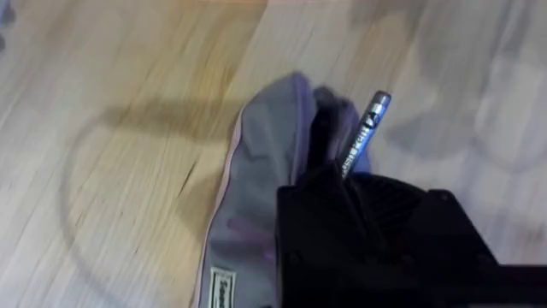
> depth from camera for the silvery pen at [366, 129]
190 mm.
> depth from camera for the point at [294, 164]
190 mm.
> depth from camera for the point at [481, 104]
309 mm.
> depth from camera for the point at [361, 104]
286 mm.
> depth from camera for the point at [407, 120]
293 mm.
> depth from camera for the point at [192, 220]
253 mm.
